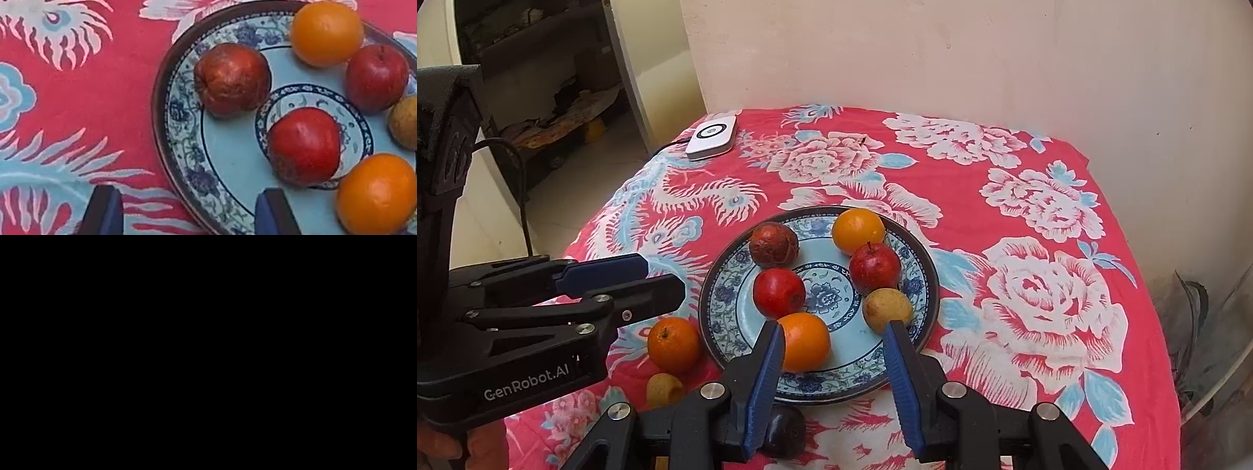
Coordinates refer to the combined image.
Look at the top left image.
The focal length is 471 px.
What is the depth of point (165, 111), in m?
0.190
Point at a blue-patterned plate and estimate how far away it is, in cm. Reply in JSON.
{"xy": [182, 161], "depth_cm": 18.0}
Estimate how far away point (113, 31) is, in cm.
23.5
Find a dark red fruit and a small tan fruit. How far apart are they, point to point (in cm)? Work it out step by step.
Dark red fruit: pixel (232, 81), depth: about 18.3 cm
Small tan fruit: pixel (416, 121), depth: about 18.8 cm
Gap in the image plane: about 8.5 cm
Depth gap = 18.8 - 18.3 = 0.5 cm
Distance = sqrt(gap in the image plane^2 + depth gap^2) = sqrt(8.5^2 + 0.5^2) = 8.5 cm
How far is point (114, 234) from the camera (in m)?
0.103
